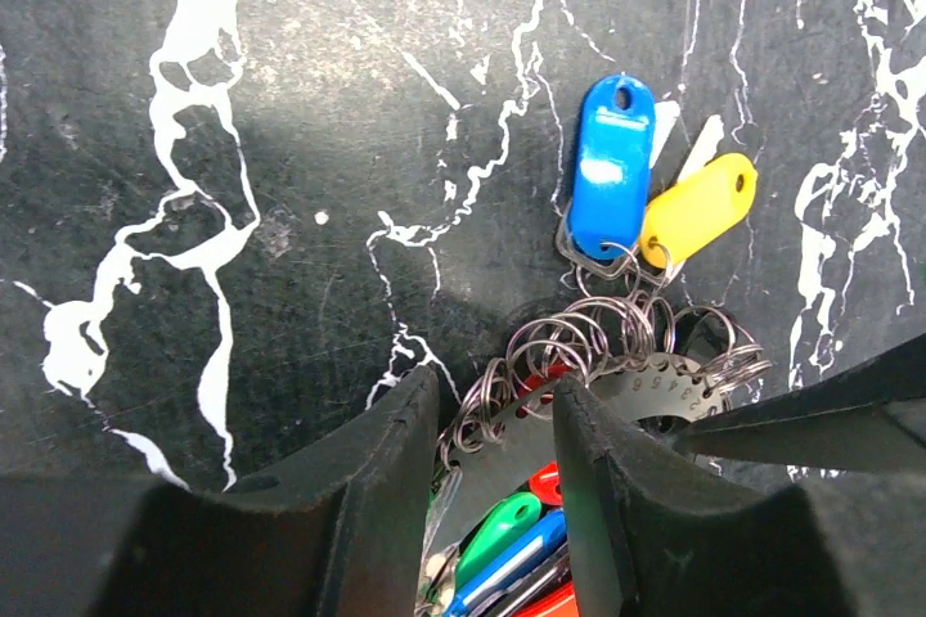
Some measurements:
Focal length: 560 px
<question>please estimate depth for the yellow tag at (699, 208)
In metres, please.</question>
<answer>around 0.162 m</answer>
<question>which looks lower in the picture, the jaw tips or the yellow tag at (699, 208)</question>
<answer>the jaw tips</answer>
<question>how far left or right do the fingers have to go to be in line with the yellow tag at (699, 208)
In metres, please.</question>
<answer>right: 0.060 m</answer>
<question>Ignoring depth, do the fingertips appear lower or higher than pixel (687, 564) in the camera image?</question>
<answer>higher</answer>
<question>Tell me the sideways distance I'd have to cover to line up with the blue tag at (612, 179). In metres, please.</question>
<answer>right: 0.032 m</answer>
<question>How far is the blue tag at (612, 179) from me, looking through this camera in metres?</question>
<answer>around 0.147 m</answer>
